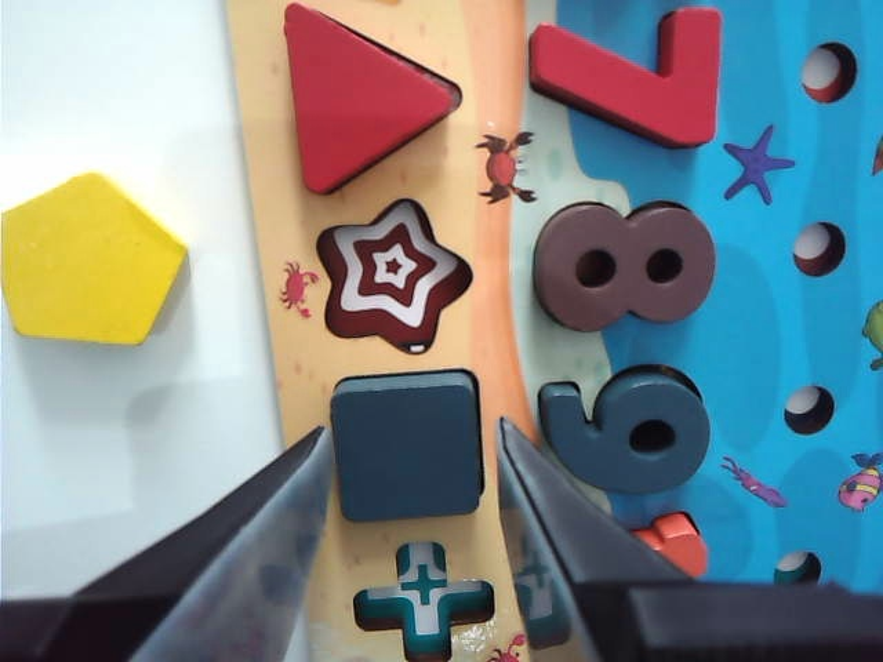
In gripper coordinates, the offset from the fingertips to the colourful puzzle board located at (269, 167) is 3.0 cm left, 5.4 cm up and 2.3 cm forward.
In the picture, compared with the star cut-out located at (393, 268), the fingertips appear lower.
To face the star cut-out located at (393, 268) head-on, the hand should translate 0.5 cm left and 3.2 cm up.
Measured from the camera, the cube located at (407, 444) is 13.8 cm away.
